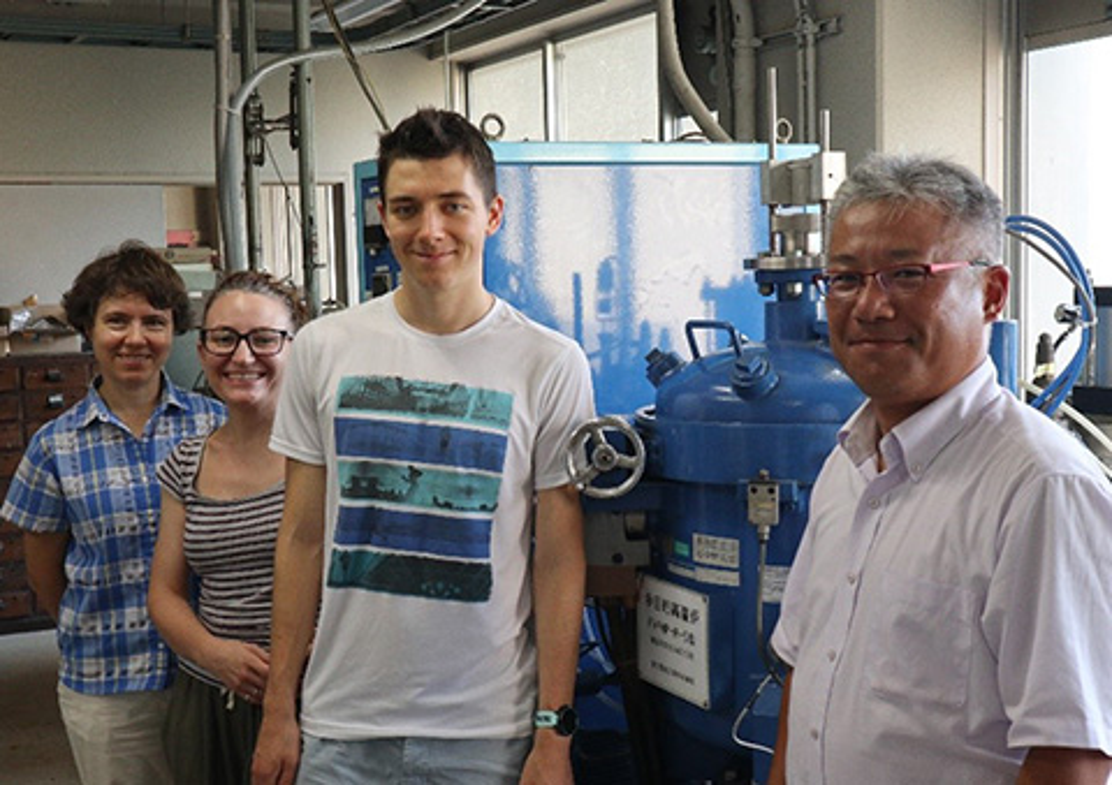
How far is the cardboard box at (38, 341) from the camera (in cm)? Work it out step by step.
Edge pixels: (6, 342), (81, 342)
Actual size ≈ 29.2 cm
Apparent size = 81 − 6 = 75 px
Focal length ≈ 1230 px
Depth = focal length × actual size / apparent size = 1230 × 29.2 / 75 = 478.9 cm
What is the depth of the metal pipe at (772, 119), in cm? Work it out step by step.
Edge pixels: (770, 66), (773, 160)
Actual size ≈ 14.4 cm
Apparent size = √((773 − 770)² + (160 − 66)²) = 94 px
Depth = focal length × actual size / apparent size = 1230 × 14.4 / 94 = 188.4 cm
